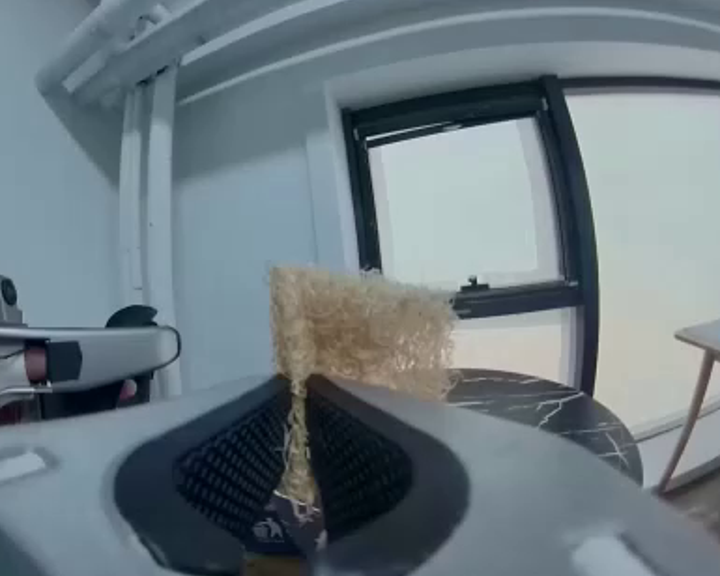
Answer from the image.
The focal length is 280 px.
1. What is the Euclidean distance between pixel (x=397, y=62) and pixel (x=90, y=318) in millimeters? Digits only.
1634
2. How far is pixel (x=316, y=159) to pixel (x=444, y=169) in millimeters? Digits only.
581
3. Pixel (x=346, y=468) closer than 200 mm to the lens? (Y/N)
Y
